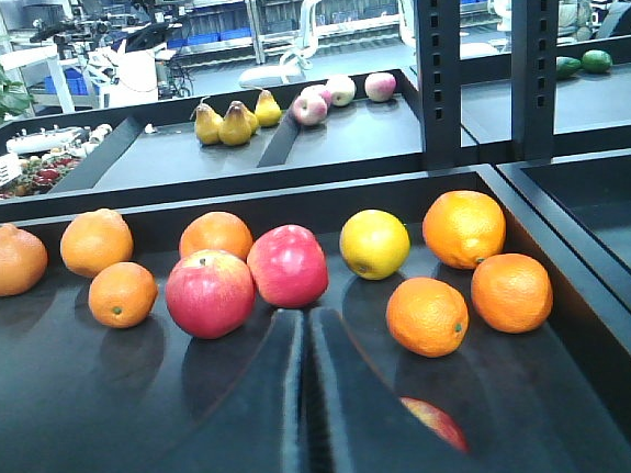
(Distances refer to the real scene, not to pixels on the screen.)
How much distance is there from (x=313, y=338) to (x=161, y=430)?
1.430 ft

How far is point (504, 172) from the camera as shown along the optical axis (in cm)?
74.1

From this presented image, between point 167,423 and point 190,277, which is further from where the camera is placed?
point 190,277

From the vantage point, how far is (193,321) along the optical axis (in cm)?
56.2

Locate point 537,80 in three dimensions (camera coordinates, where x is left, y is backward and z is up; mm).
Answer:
(-292, -723, 206)

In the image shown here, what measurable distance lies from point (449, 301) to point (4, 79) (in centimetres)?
245.7

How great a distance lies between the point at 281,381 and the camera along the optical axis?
8.7cm

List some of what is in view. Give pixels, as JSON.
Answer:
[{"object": "grey floor", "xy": [369, 58]}]

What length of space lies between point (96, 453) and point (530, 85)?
0.66m

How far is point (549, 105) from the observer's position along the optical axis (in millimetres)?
739

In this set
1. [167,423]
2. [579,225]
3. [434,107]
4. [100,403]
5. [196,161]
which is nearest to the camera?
[167,423]

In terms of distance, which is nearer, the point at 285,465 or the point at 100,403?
the point at 285,465

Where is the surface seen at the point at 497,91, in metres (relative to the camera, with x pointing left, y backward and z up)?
(-0.454, -1.365, 0.363)

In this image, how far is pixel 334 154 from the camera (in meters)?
1.13

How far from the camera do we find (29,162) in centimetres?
122.9

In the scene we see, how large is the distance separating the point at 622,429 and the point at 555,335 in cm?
12.0

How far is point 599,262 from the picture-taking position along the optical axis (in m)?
0.52

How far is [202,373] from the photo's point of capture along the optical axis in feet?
1.79
